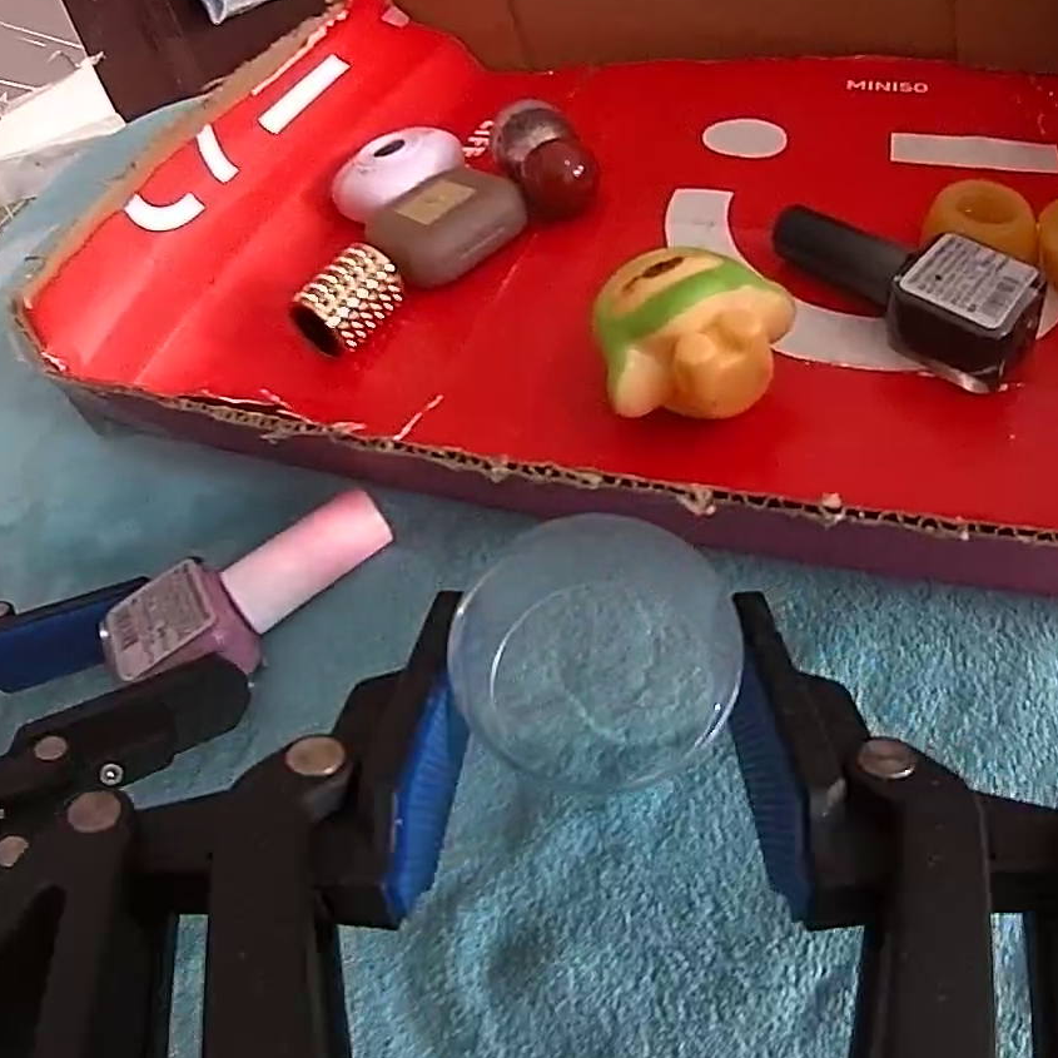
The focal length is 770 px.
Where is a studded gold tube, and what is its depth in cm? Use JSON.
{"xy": [352, 297], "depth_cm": 22.3}
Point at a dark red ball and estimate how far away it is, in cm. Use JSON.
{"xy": [565, 178], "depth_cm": 24.2}
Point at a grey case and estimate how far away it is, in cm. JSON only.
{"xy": [452, 228], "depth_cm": 23.6}
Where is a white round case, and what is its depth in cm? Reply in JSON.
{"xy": [396, 172], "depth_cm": 26.8}
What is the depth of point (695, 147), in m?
0.28
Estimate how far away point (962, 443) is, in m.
0.17
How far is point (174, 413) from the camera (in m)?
0.18
